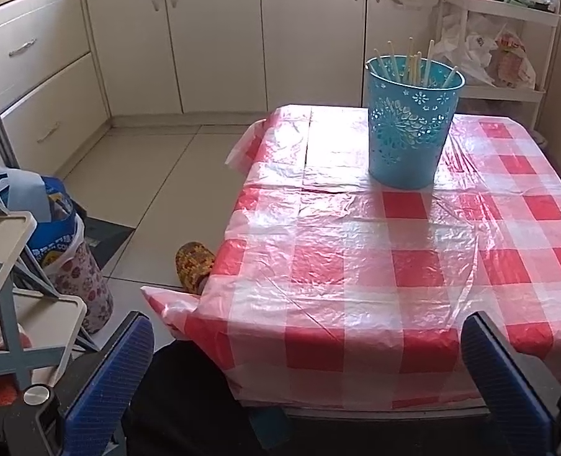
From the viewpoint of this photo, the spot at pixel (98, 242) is 107.2 centimetres away.
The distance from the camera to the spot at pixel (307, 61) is 131.8 centimetres.
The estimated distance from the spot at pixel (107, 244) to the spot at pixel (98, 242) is 6.5 centimetres.
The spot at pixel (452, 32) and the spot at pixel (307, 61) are 54.6 centimetres apart.
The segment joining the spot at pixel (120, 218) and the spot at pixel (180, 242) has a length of 25.5 centimetres.
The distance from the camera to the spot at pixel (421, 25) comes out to 113.5 centimetres.
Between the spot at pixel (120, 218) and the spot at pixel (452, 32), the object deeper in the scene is the spot at pixel (120, 218).
